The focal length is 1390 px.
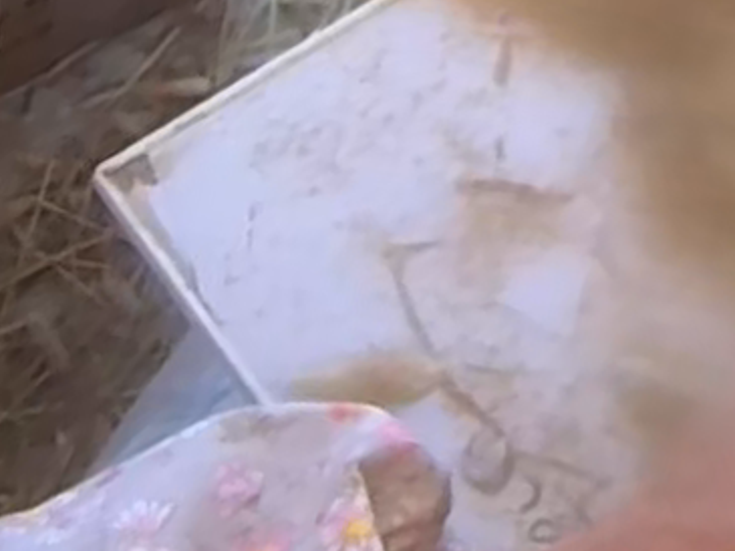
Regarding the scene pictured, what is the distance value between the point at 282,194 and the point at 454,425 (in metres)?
0.108

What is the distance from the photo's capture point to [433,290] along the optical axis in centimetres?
54.2

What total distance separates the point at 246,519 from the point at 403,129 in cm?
24.3

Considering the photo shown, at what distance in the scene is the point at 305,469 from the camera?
364 millimetres

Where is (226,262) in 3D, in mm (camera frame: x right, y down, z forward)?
(-54, -5, 536)

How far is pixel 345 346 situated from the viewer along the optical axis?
1.752ft

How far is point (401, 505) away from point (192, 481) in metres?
0.051

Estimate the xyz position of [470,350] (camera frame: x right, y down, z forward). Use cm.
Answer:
(3.6, 2.7, 54.0)

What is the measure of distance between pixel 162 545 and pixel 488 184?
0.871ft

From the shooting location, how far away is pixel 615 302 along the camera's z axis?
553mm

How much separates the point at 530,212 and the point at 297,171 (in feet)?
0.296

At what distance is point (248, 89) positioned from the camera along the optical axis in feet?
1.828

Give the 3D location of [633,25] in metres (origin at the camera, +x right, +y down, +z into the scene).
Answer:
(0.050, -0.049, 0.281)

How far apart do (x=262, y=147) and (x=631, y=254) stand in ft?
0.474

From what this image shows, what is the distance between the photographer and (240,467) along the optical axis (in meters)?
0.362

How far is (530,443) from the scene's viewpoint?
53.6 cm

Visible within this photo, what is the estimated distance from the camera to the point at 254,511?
1.173 feet

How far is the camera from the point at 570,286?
552 millimetres
